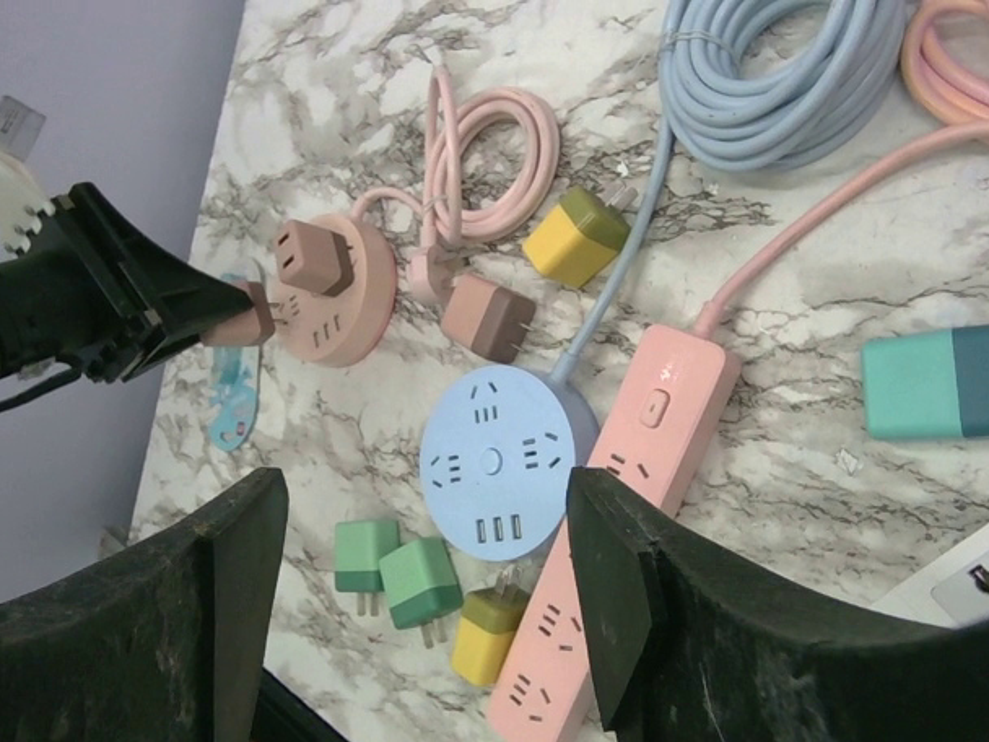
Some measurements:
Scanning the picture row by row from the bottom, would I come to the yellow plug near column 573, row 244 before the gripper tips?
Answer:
No.
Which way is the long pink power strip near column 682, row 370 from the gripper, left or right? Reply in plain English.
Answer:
Measured against the claw, the long pink power strip near column 682, row 370 lies right.
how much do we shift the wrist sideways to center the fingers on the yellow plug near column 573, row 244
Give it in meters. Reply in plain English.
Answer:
The arm's lateral step to align the jaws with the yellow plug near column 573, row 244 is 0.067 meters right.
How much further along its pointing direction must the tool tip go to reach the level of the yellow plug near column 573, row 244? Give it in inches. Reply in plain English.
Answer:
Ignoring sideways offset, the yellow plug near column 573, row 244 is ahead of the fingertips along the gripper's axis by 8.1 inches.
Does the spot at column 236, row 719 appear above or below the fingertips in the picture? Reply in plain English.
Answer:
In the picture, the spot at column 236, row 719 is below the fingertips.
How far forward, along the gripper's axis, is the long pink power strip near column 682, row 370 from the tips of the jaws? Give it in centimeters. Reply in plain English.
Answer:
The forward offset of the long pink power strip near column 682, row 370 from the gripper's fingertips along the approach axis is 13.5 centimeters.
